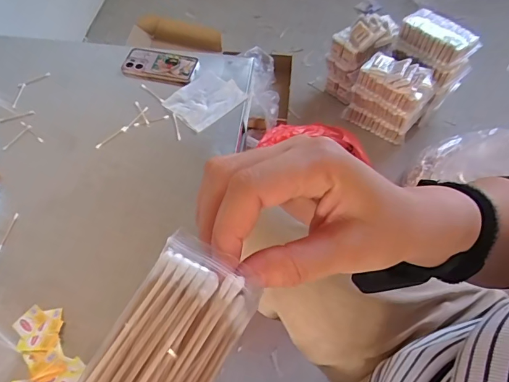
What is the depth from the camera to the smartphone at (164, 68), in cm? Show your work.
Edge pixels: (124, 59), (194, 72)
True size across the line of sight ≈ 15.9 cm
Size in the image = √((194 − 124)² + (72 − 59)²) = 71 px
Focal length ≈ 410 px
Distance = focal length × true size / size in the image = 410 × 15.9 / 71 = 91.8 cm
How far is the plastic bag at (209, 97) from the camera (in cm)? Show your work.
Edge pixels: (179, 118), (233, 79)
True size across the line of sight ≈ 14.2 cm
Size in the image = √((233 − 179)² + (118 − 79)²) = 67 px
Distance = focal length × true size / size in the image = 410 × 14.2 / 67 = 86.9 cm
